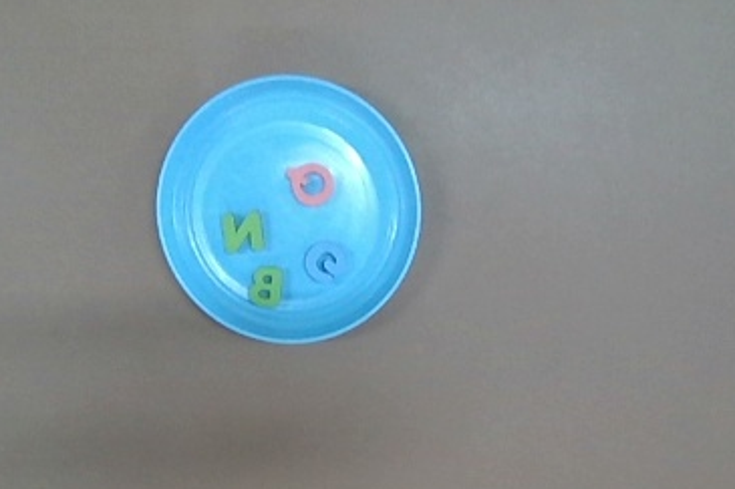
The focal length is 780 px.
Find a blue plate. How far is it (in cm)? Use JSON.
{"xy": [290, 202], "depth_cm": 60.2}
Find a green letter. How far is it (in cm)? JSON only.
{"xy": [236, 232], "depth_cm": 60.3}
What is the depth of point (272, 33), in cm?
58.0
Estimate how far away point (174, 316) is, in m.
0.62
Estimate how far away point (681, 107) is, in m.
0.59
